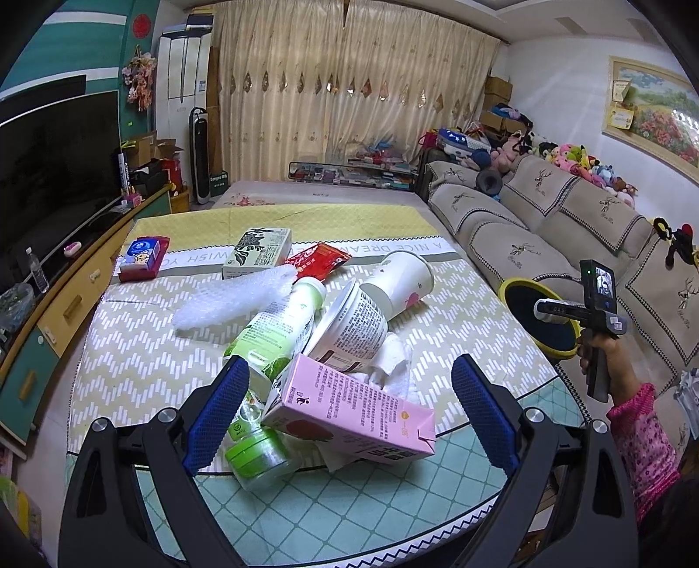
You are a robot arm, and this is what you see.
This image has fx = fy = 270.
In this picture, how far from the camera is the spot at (499, 94) in feet? Digits only. -> 6.7
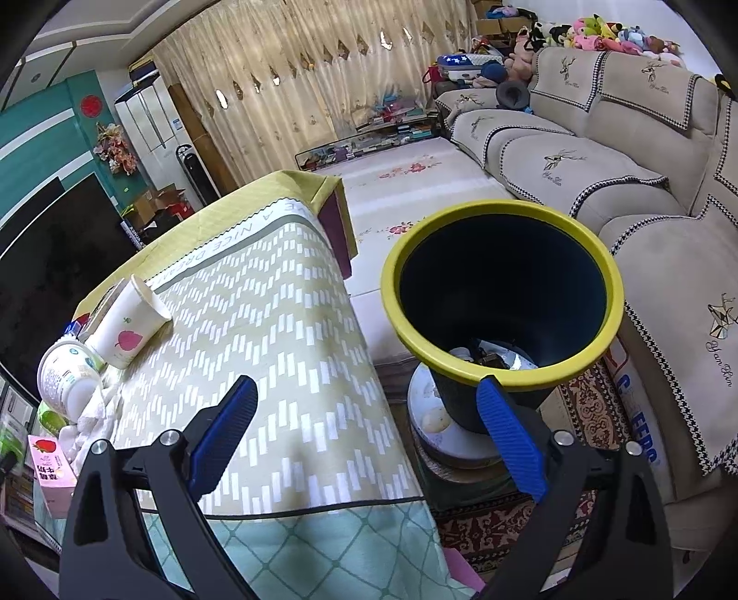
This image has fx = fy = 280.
In this picture, how far from the camera is the spot at (467, 314) in feet? Digits only. -> 1.3
